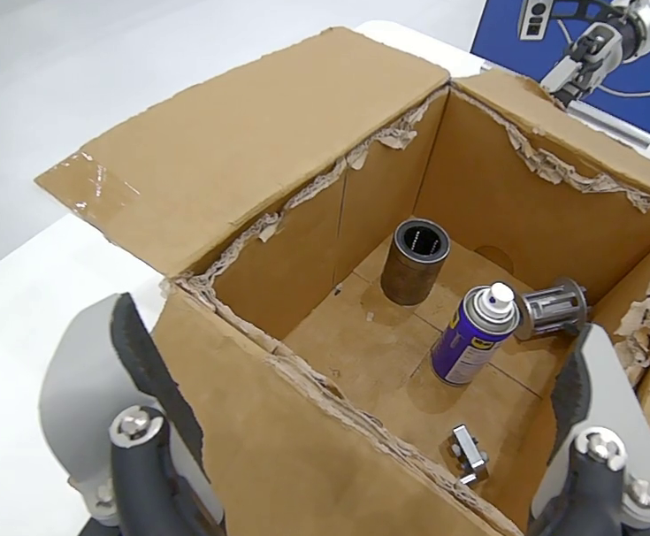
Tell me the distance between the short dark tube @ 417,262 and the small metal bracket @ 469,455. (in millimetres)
The distance of the short dark tube @ 417,262 from the small metal bracket @ 469,455 is about 160 millimetres.

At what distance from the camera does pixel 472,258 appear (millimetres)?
Pixel 472,258 lies at roughly 456 millimetres from the camera.

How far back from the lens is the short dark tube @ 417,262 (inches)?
The distance from the camera to the short dark tube @ 417,262 is 14.0 inches.

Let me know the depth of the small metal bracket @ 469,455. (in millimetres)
The estimated depth of the small metal bracket @ 469,455 from the camera is 302 millimetres.

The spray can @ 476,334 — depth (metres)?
The camera sees the spray can @ 476,334 at a depth of 0.298 metres.

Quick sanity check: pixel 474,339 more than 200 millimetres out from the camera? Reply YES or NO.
YES.

